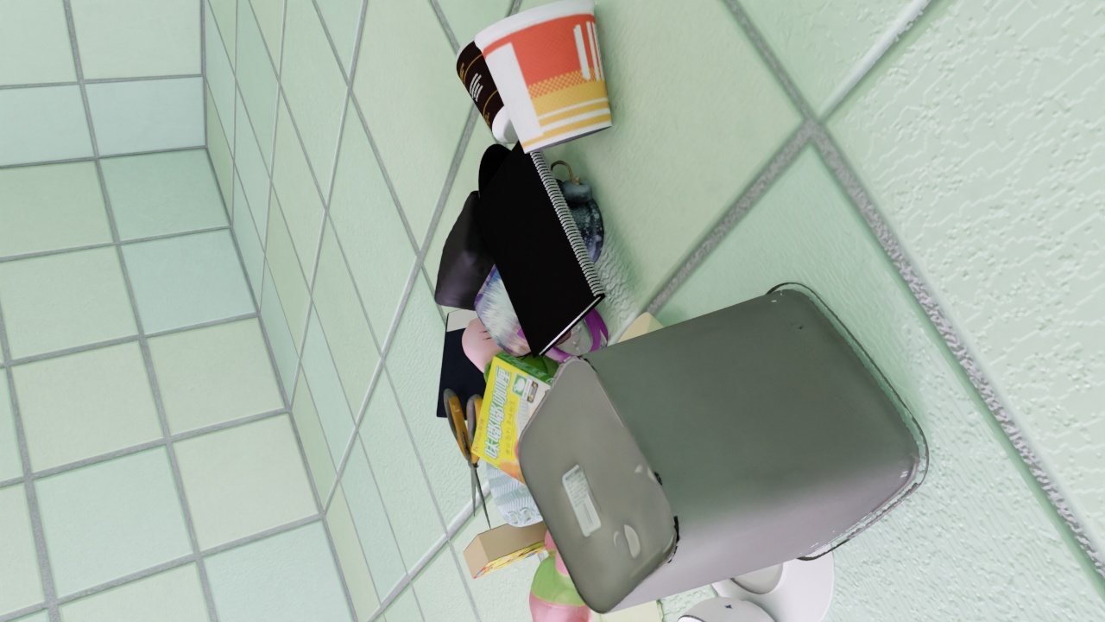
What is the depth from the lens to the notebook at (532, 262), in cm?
88.3
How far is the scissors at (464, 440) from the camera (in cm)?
111.3
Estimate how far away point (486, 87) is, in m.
0.898
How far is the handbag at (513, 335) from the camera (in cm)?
94.4
